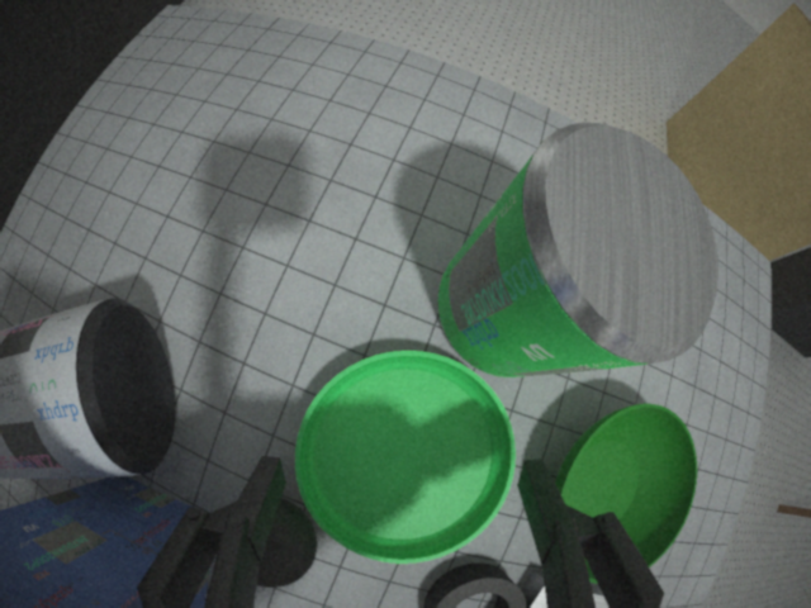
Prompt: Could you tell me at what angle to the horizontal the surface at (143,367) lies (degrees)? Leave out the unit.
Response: 90

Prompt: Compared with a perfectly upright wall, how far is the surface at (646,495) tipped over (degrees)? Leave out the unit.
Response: 49

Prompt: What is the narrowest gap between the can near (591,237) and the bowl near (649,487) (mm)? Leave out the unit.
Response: 34

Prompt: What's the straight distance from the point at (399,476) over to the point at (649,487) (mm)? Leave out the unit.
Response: 150

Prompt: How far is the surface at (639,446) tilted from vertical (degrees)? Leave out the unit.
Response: 51

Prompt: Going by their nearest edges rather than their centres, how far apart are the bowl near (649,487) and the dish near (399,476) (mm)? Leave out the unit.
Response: 21

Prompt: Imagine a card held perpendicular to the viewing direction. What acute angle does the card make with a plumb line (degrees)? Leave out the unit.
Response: 76

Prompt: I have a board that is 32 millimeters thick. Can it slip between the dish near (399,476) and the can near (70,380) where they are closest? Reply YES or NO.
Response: YES

